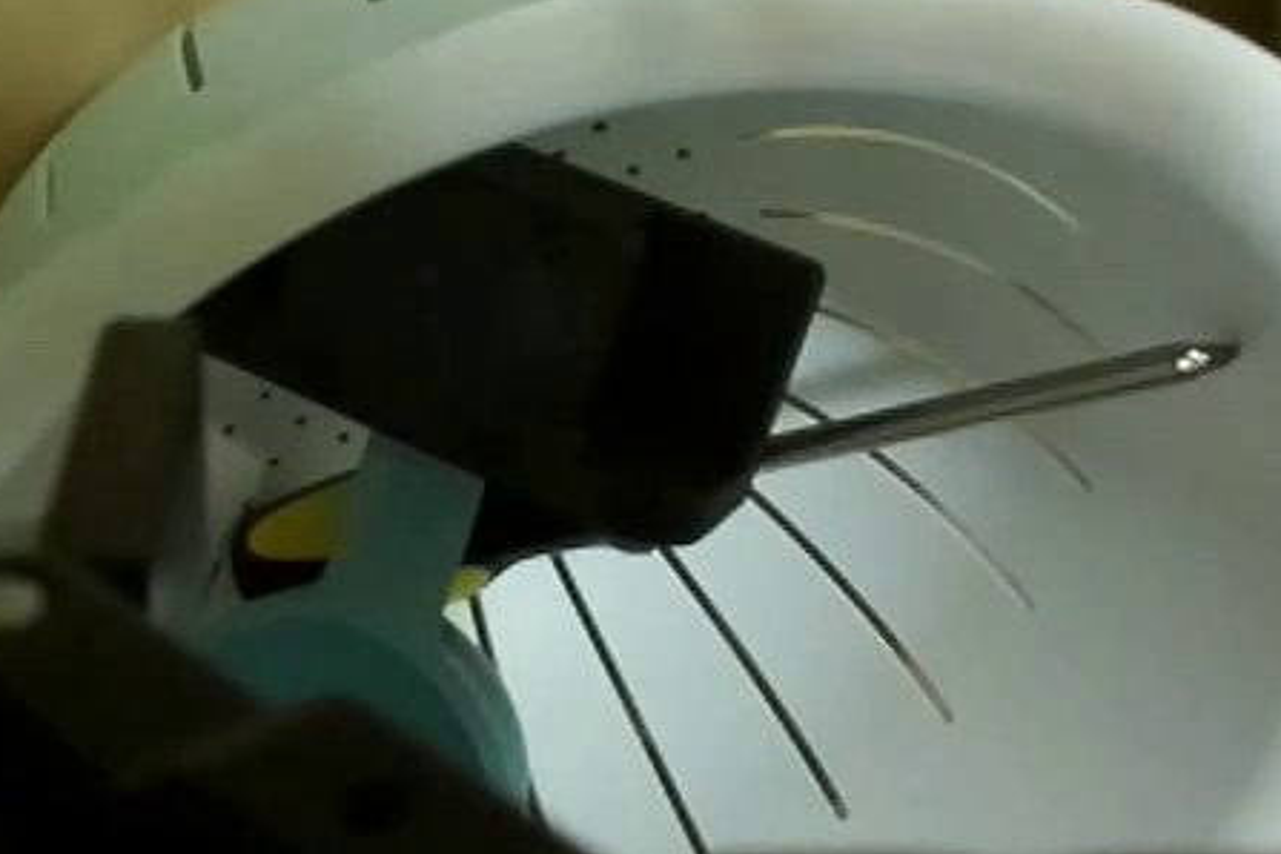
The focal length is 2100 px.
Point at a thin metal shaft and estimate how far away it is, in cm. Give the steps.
Position in the image: (1142, 368)
Edge pixels: (760, 453), (1236, 349)
Size in pixels = √((1236 − 760)² + (453 − 349)²) = 487 px
True size ≈ 8.0 cm
Distance = focal length × true size / size in pixels = 2100 × 8.0 / 487 = 34.5 cm
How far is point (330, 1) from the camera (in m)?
0.29
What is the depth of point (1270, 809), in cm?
35.0
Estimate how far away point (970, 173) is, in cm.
38.4
